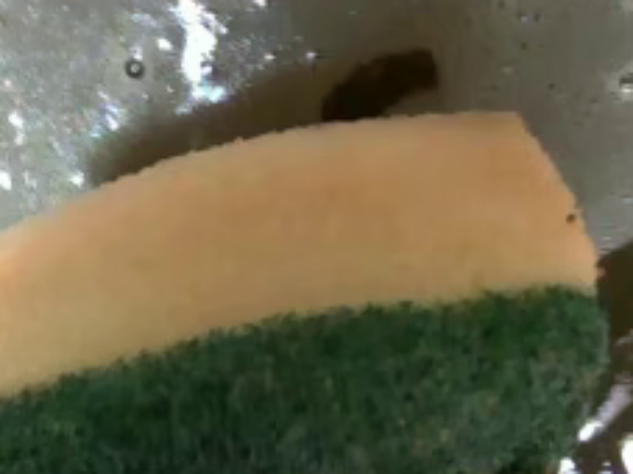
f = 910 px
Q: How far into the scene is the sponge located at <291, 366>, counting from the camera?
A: 8.4 cm
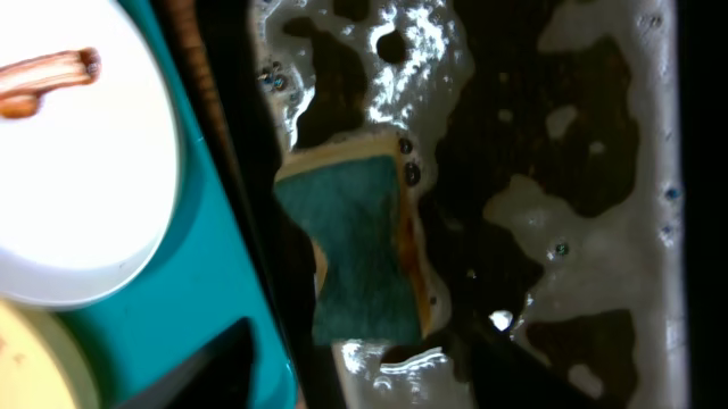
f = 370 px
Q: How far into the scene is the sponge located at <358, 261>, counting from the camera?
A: 16.8 cm
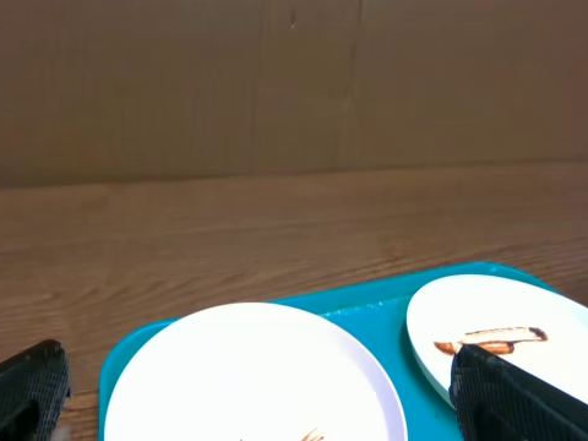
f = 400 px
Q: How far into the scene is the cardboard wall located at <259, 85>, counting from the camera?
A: 56.4 cm
